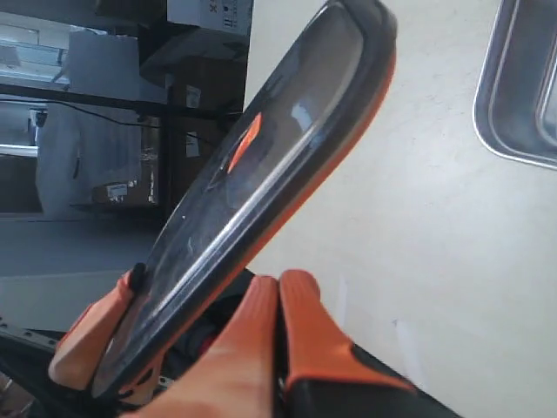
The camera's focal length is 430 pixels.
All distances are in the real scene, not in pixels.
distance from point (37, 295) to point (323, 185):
103.4 cm.
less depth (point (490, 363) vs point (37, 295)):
Point (490, 363).
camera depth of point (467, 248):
38.9 cm.
